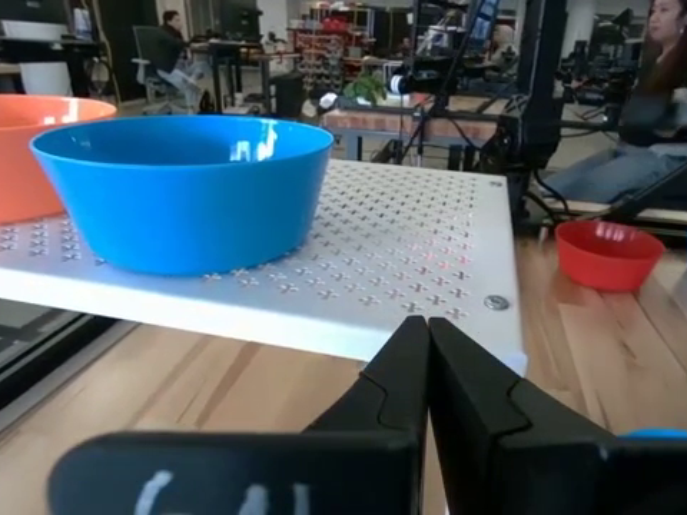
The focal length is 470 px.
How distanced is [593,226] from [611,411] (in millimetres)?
327

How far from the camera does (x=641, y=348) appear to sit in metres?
0.418

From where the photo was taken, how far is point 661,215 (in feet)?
2.216

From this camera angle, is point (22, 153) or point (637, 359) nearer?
point (22, 153)

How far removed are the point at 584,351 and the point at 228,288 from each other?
36.0 cm

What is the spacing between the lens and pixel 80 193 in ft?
0.585

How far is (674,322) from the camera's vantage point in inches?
18.04

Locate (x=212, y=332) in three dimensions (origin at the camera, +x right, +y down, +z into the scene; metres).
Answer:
(-0.050, 0.029, 0.183)

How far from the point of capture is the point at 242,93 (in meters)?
4.315

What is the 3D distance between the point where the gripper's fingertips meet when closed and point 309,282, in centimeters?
9.8

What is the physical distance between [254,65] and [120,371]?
14.208 ft

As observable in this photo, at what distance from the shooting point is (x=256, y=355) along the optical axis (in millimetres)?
413

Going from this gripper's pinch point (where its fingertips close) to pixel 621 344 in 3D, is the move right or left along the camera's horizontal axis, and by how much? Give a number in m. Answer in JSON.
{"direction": "right", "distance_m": 0.251}

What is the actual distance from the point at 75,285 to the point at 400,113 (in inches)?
68.30

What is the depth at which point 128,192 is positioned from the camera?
6.80 inches

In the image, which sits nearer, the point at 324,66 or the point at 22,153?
the point at 22,153

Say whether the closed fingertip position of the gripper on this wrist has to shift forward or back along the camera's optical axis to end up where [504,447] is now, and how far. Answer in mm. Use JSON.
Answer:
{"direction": "back", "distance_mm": 52}

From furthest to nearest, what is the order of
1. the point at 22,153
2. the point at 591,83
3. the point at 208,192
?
the point at 591,83
the point at 22,153
the point at 208,192

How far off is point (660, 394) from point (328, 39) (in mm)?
4266

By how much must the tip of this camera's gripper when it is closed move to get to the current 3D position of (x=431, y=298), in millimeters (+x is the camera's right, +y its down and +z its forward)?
(14, -4, 77)

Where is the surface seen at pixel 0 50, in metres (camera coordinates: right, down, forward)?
(-2.600, -1.579, 3.814)

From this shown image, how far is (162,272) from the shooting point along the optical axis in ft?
0.649

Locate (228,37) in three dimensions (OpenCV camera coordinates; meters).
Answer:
(-1.016, -1.961, 4.258)

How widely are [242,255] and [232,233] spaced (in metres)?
0.012

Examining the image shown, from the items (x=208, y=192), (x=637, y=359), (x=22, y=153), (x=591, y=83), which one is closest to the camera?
(x=208, y=192)

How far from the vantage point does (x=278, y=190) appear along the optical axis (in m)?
0.187

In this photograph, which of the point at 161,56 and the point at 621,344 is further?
the point at 161,56
